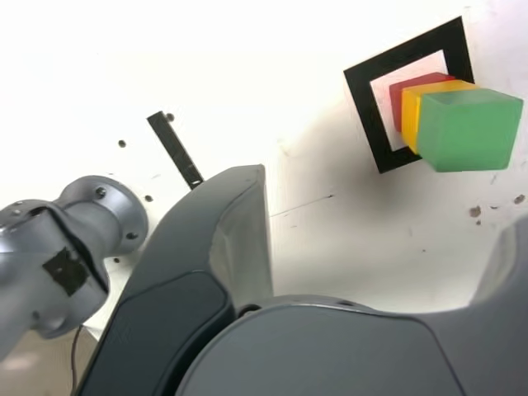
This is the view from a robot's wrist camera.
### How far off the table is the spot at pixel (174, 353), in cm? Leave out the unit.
27

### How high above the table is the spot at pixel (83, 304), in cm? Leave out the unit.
11

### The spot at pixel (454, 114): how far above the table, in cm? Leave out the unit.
12

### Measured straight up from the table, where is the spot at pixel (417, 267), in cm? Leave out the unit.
0

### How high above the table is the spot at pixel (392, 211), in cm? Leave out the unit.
0

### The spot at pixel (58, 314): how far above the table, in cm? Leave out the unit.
13

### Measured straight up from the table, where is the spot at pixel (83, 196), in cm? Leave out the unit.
2

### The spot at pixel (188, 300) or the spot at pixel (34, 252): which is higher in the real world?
spot at pixel (188, 300)

